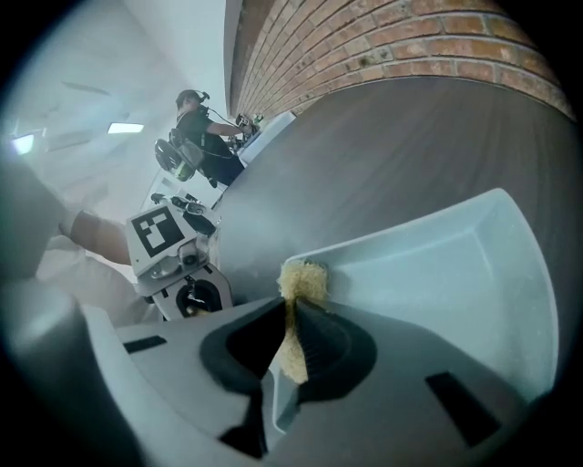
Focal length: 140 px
Query: How far away does point (341, 291) sit from the point where this was shot?
1. 0.118 meters 2. 0.255 meters
Result: 1
Query: How far away does point (260, 139) sit from the point where this was shot?
1. 1.731 meters 2. 1.005 meters 3. 2.983 meters
Result: 2
Query: Depth difference? point (254, 200) vs. point (311, 208).
1. 0.072 meters 2. 0.157 meters 3. 0.033 meters 4. 0.344 meters
Result: 2
Query: camera to point (331, 327) distance pls
1. 0.102 meters 2. 0.066 meters 3. 0.042 meters
Result: 2
Query: Looking at this photo, what's the depth of point (290, 192)?
1. 0.266 meters 2. 0.151 meters
Result: 1
Query: What distance separates point (225, 290) from the camera?
1. 0.156 meters 2. 0.247 meters
Result: 1
